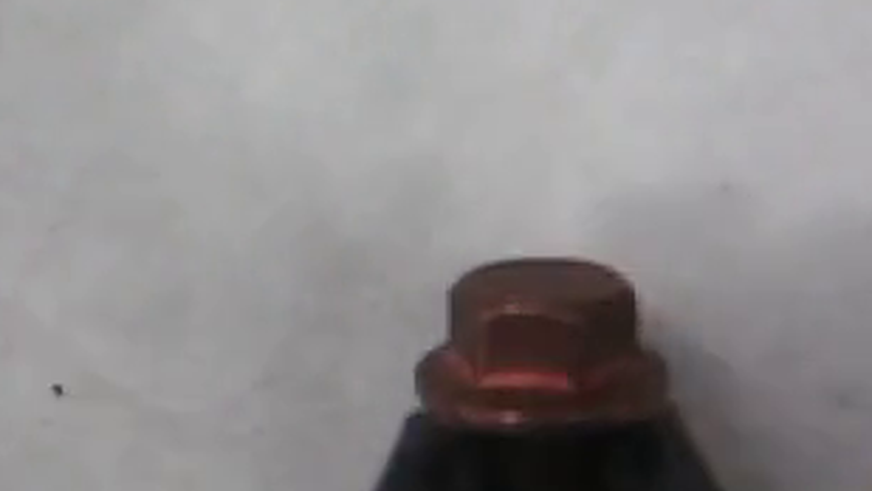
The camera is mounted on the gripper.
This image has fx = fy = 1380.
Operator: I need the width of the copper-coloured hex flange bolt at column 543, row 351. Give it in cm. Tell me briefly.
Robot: The copper-coloured hex flange bolt at column 543, row 351: about 1.5cm.
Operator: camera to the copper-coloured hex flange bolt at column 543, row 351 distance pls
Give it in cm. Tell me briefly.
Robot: 10.1cm from the camera.
